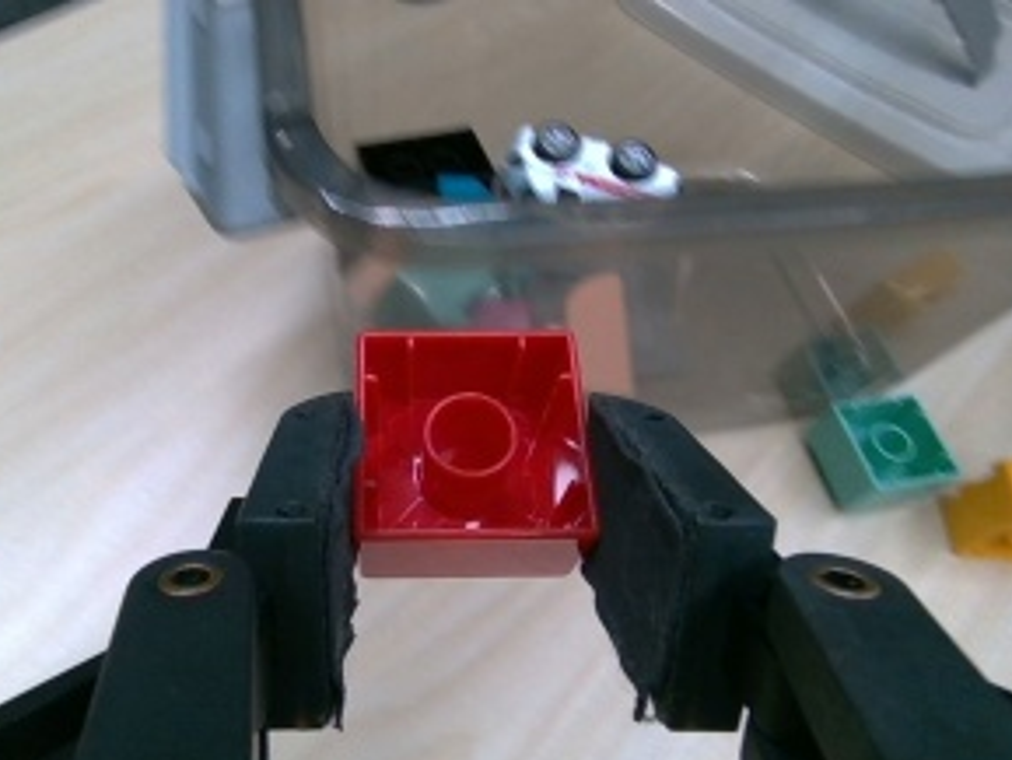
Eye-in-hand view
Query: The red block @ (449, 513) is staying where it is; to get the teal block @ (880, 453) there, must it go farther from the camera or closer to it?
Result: Closer
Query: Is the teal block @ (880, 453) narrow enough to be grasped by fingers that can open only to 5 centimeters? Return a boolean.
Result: True
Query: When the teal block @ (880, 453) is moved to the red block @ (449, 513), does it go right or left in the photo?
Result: Left
